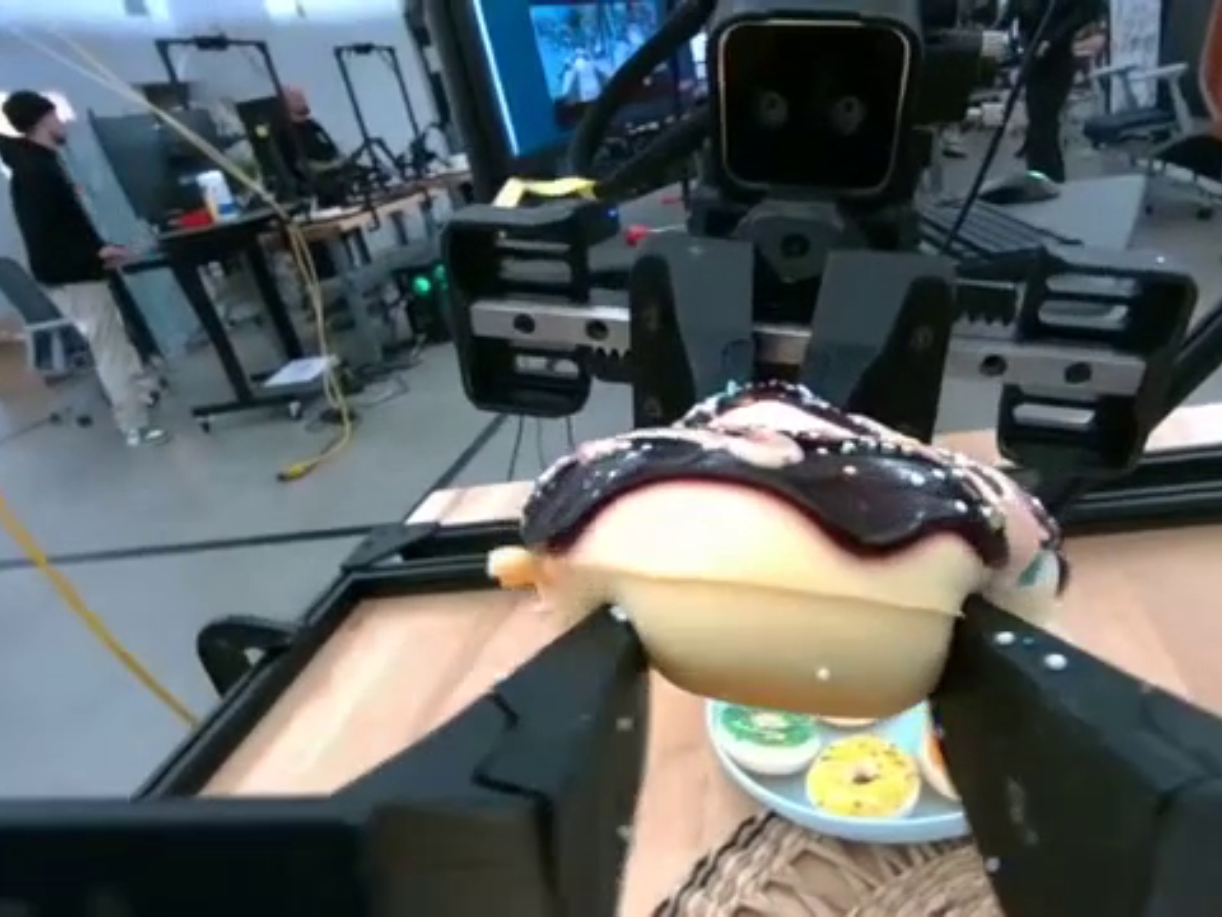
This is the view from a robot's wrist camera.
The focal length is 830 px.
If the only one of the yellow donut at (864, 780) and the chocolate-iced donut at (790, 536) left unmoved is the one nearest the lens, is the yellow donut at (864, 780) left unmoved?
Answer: no
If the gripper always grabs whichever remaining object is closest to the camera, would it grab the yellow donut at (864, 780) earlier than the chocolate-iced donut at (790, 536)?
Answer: no
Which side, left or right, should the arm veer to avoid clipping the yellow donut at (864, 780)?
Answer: left
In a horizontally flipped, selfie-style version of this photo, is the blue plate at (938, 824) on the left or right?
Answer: left
